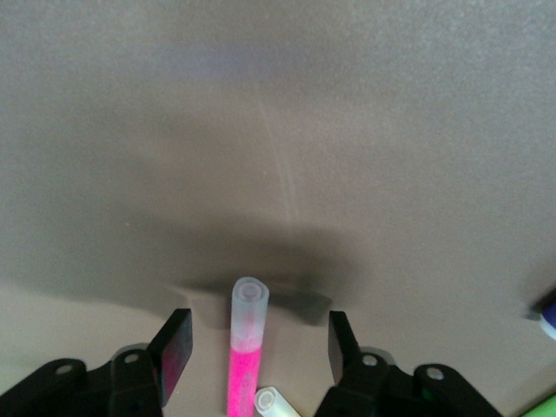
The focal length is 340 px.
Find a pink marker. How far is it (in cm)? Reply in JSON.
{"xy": [249, 294], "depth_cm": 14.2}
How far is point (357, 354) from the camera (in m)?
0.117
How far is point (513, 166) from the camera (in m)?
0.112
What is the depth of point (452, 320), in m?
0.157
